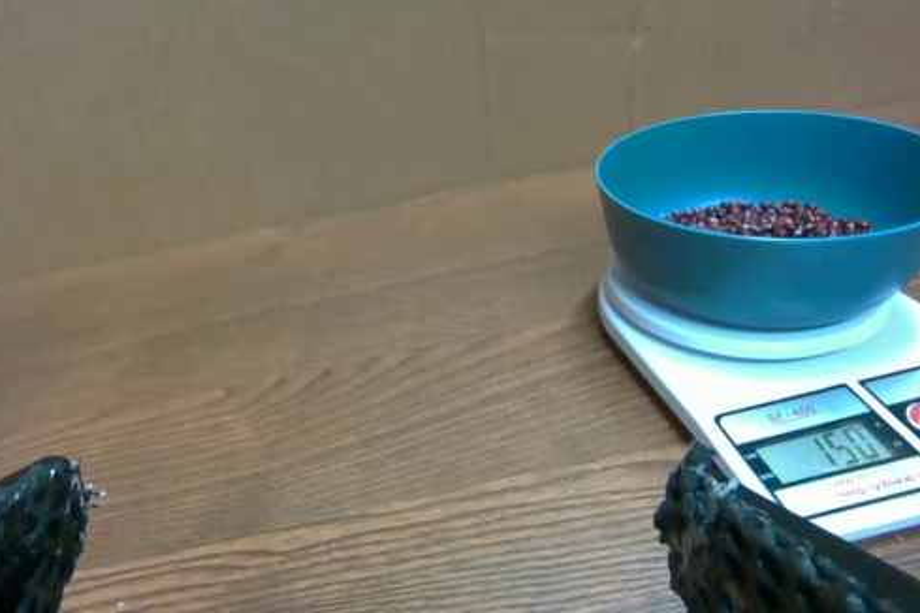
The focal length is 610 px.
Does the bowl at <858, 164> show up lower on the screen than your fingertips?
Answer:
No.
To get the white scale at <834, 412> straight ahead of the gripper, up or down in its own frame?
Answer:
Down.
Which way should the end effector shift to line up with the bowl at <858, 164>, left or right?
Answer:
Right.
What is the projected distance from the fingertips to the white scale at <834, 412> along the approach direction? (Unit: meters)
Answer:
0.150 meters.
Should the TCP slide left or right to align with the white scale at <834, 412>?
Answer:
Right.
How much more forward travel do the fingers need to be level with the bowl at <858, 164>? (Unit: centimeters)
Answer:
26.9 centimeters.
